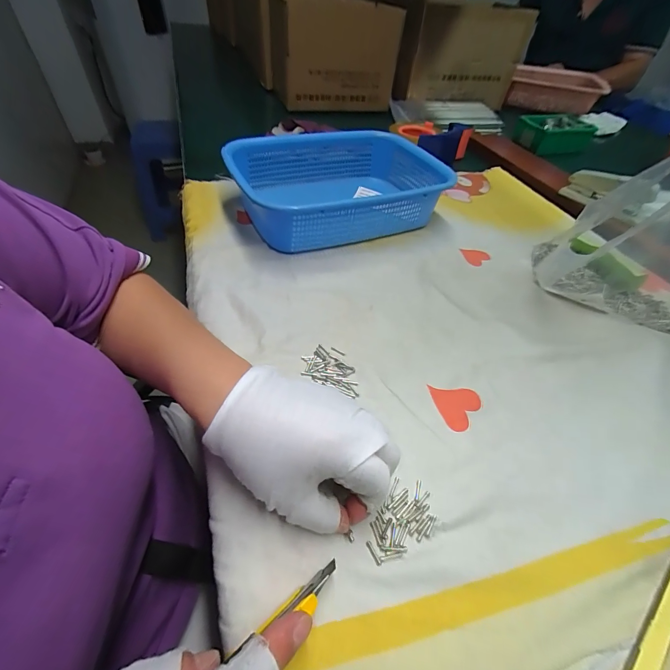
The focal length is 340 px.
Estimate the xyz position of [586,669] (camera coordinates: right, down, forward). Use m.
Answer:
(0.141, 0.188, 0.190)

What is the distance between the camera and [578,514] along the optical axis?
0.803 feet

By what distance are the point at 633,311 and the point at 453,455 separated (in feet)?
1.055

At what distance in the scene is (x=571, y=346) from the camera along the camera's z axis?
0.357 metres

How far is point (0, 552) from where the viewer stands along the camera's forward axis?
0.482ft

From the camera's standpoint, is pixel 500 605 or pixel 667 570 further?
pixel 667 570

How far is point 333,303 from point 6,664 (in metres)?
0.318

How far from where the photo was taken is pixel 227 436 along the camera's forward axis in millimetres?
195

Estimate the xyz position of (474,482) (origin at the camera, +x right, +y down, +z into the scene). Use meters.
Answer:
(0.104, 0.111, 0.254)

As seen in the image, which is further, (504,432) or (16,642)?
(504,432)

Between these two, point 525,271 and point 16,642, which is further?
point 525,271

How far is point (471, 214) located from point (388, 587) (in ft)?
1.816

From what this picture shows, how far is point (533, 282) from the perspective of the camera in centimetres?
43.6

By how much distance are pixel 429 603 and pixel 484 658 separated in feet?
0.118

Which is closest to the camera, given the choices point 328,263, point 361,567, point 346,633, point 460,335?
point 346,633

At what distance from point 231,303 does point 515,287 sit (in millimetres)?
342

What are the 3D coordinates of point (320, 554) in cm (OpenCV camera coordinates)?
(-0.9, 14.0, 21.5)

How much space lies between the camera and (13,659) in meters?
0.144

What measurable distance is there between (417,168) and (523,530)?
19.97 inches

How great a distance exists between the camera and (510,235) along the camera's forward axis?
51.9cm

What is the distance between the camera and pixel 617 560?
0.739 feet

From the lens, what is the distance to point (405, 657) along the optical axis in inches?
7.28

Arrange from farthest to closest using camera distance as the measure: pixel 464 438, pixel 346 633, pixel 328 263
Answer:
pixel 328 263 > pixel 464 438 > pixel 346 633
